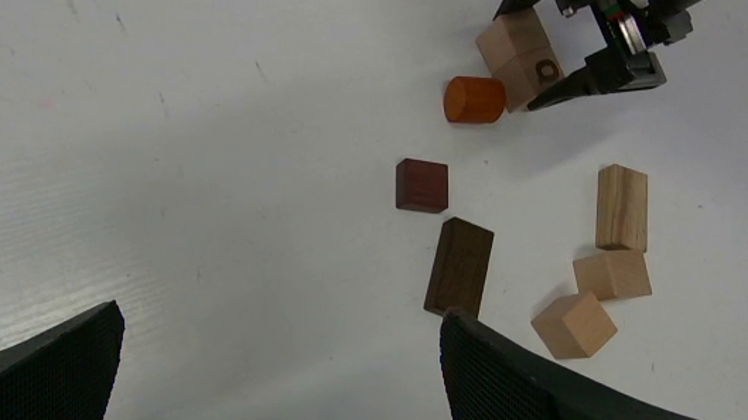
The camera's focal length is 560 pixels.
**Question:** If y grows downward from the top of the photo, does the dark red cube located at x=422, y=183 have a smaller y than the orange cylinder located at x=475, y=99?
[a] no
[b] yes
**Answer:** a

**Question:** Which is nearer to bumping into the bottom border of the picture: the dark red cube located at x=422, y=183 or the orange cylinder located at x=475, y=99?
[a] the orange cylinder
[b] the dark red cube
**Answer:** b

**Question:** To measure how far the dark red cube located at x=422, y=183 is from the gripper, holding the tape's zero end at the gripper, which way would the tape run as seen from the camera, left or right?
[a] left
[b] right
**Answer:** b

